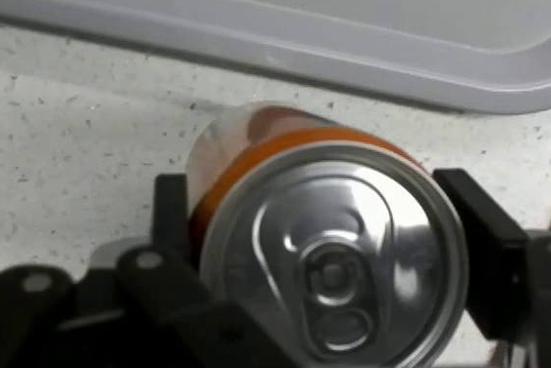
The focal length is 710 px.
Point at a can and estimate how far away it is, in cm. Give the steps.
Position in the image: (328, 234)
Endpoints: (189, 197), (466, 290)
Apparent size = sqrt((466 - 189)^2 + (290 - 197)^2) = 292 px
True size ≈ 6.1 cm
Distance from the camera = focal length * true size / apparent size = 710 * 6.1 / 292 = 14.8 cm
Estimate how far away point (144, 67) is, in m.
0.266
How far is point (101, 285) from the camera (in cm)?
12.2
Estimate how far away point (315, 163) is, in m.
0.149
